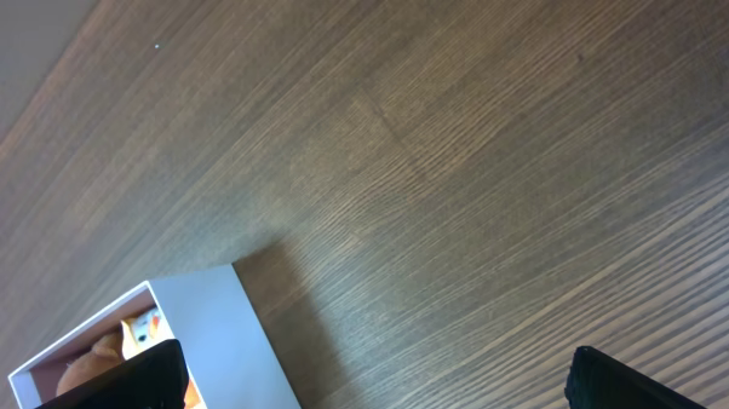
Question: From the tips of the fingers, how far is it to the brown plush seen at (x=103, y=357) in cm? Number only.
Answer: 36.3

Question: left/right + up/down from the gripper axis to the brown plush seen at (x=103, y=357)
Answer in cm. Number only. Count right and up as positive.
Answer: (-25.0, -18.6)

